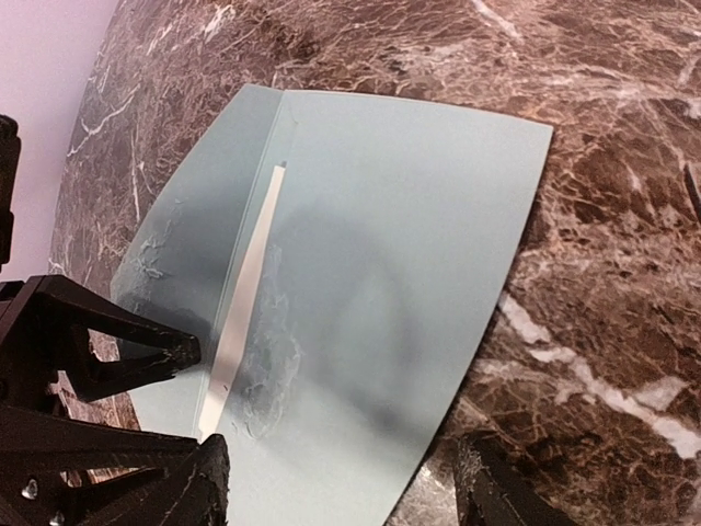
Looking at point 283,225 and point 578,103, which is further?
point 283,225

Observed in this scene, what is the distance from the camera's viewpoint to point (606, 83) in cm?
7.6

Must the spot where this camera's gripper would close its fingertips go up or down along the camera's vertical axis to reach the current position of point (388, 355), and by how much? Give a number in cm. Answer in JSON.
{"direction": "up", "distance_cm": 2.4}

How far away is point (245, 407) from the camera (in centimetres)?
14.7

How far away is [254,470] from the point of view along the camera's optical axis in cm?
14.1

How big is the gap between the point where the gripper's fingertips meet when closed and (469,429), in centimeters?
3.6

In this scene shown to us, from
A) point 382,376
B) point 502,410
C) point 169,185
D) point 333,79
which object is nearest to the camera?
point 502,410

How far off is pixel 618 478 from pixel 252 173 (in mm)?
170

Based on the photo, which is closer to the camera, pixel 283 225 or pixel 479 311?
pixel 479 311

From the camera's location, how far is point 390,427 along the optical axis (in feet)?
0.353

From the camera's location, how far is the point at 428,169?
10.8 centimetres

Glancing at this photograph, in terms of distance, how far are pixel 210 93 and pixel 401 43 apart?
0.119 meters

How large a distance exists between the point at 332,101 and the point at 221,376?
0.125m

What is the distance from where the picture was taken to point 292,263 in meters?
0.137

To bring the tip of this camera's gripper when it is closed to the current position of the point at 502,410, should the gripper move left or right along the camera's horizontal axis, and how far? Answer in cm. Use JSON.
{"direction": "right", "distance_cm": 4.3}

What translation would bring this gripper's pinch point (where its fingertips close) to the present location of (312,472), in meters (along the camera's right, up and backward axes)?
(-0.011, -0.025, -0.030)

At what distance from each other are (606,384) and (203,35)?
10.71 inches

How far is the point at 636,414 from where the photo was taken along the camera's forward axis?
68mm

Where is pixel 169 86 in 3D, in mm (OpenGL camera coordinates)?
(-120, 125, -225)

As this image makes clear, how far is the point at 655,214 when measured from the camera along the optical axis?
69mm

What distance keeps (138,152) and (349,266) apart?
0.213 meters

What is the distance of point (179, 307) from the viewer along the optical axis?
0.594 feet

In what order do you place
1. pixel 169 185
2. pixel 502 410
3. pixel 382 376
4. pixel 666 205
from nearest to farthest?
pixel 666 205
pixel 502 410
pixel 382 376
pixel 169 185

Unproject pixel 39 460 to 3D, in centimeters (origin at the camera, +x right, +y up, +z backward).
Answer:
(-9.0, -5.9, -7.7)

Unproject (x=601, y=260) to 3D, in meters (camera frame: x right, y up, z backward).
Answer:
(0.065, 0.001, -0.078)

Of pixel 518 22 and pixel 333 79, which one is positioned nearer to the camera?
pixel 518 22

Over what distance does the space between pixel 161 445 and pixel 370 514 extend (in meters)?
0.073
